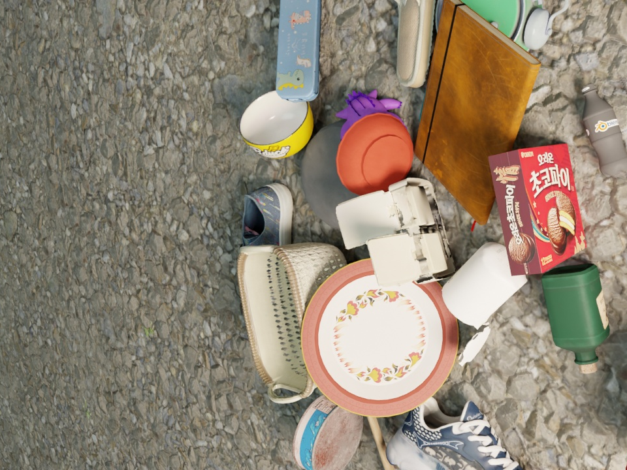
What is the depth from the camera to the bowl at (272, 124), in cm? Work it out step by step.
Edge pixels: (239, 125), (313, 125)
Real size across the line of sight ≈ 12.0 cm
Size in pixels = 313 − 239 = 74 px
Focal length ≈ 600 px
Depth = focal length × real size ÷ size in pixels = 600 × 12.0 ÷ 74 = 97.3 cm
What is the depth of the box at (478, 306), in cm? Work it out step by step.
Edge pixels: (521, 275), (460, 365)
Real size across the line of sight ≈ 14.8 cm
Size in pixels = √((521 − 460)² + (365 − 275)²) = 109 px
Depth = focal length × real size ÷ size in pixels = 600 × 14.8 ÷ 109 = 81.5 cm
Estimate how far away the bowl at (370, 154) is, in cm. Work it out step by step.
Edge pixels: (375, 113), (374, 192)
Real size across the line of sight ≈ 11.0 cm
Size in pixels = √((375 − 374)² + (192 − 113)²) = 79 px
Depth = focal length × real size ÷ size in pixels = 600 × 11.0 ÷ 79 = 83.5 cm
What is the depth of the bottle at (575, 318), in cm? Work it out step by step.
Edge pixels: (567, 265), (589, 373)
Real size across the line of sight ≈ 13.7 cm
Size in pixels = √((589 − 567)² + (373 − 265)²) = 110 px
Depth = focal length × real size ÷ size in pixels = 600 × 13.7 ÷ 110 = 74.7 cm
